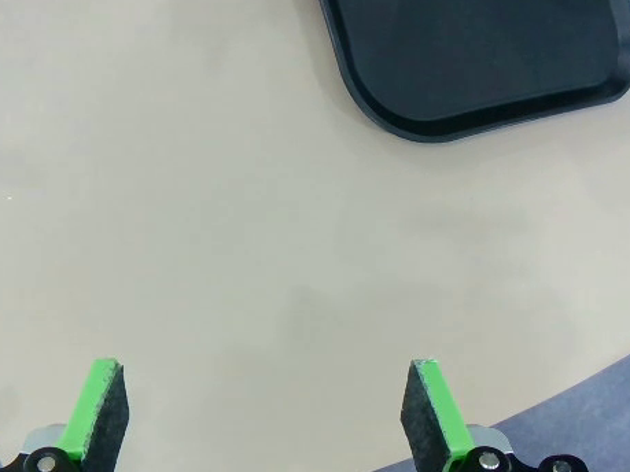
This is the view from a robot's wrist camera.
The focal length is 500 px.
Judging by eye, pixel x=30, y=415 is 30.2 centimetres from the camera.
The actual distance between pixel x=498, y=310 and pixel x=137, y=343 is close to 26.4 centimetres.
The depth of pixel x=137, y=343 is 31.0 centimetres.
